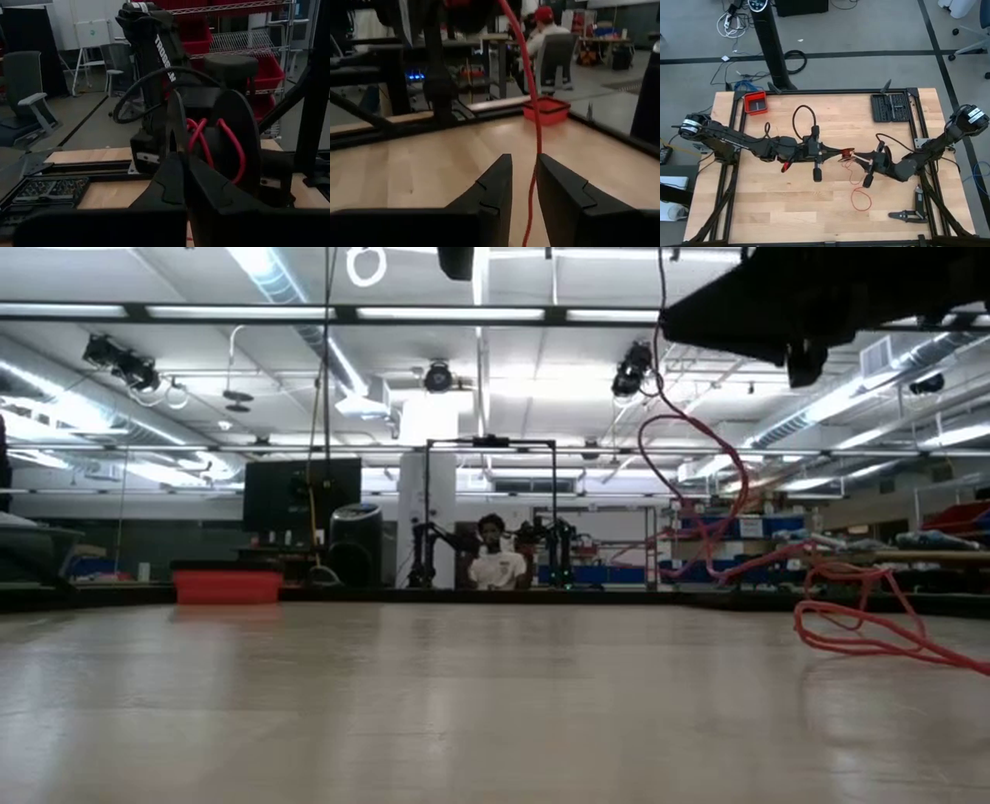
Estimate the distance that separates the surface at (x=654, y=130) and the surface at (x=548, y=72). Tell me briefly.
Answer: Around 1.740 m.
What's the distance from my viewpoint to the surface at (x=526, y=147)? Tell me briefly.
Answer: That's 0.528 m.
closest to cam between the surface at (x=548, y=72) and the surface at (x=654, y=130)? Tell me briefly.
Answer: The nearer one is the surface at (x=654, y=130).
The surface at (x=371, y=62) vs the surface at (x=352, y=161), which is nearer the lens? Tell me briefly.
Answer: It's the surface at (x=352, y=161).
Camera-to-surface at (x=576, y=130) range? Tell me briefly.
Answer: Estimated at 0.603 m.
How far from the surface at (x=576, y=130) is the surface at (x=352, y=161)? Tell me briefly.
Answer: Looks like 0.548 m.
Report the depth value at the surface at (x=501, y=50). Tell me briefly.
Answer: Roughly 2.912 m from the viewpoint.
